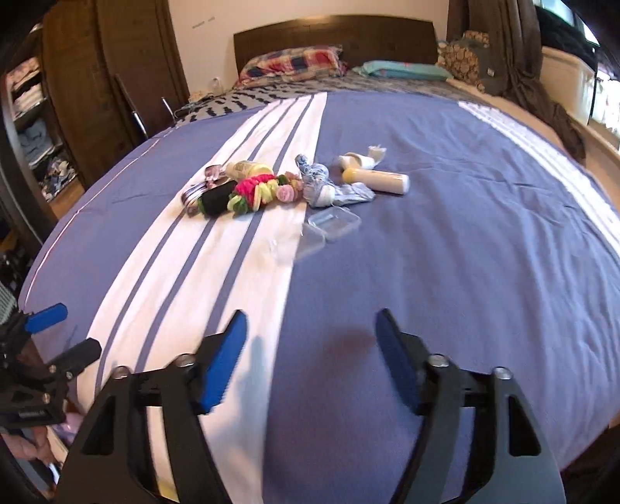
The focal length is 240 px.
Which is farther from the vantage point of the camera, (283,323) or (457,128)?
(457,128)

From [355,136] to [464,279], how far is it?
28.5 cm

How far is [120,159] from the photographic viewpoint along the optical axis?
109.3cm

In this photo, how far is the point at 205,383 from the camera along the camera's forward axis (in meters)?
0.06

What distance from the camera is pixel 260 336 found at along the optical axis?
0.13m

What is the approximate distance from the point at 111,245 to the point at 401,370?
35.4 centimetres

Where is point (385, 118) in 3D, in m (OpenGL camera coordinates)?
(0.152, 0.273, -0.402)

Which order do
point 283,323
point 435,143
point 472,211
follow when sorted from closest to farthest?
point 283,323
point 472,211
point 435,143

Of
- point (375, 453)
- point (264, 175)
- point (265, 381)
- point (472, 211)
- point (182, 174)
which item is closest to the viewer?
point (375, 453)

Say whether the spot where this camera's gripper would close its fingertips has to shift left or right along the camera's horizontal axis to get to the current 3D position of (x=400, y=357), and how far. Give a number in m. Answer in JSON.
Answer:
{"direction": "right", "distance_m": 0.033}

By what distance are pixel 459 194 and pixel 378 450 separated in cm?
23.0

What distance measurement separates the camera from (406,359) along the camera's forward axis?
0.07m

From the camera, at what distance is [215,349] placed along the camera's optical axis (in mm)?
81

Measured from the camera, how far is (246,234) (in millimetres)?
207

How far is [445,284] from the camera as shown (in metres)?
0.14

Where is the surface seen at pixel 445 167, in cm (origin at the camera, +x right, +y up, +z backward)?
(16.8, 10.8, -24.5)

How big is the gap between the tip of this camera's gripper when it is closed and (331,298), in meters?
0.02

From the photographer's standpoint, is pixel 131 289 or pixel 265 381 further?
pixel 131 289

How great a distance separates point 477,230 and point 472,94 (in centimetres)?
121.9

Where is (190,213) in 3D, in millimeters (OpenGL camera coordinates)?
(-138, 49, -250)

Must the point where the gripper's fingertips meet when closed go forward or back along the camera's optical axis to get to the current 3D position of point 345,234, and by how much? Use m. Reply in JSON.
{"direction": "forward", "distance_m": 0.057}

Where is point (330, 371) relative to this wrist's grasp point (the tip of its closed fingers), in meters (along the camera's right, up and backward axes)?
(0.010, -0.024, 0.015)

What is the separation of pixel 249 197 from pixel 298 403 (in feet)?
0.60

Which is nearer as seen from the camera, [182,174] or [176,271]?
[176,271]

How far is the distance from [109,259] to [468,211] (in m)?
0.40

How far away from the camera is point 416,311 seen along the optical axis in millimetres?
129

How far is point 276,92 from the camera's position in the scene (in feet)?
3.05
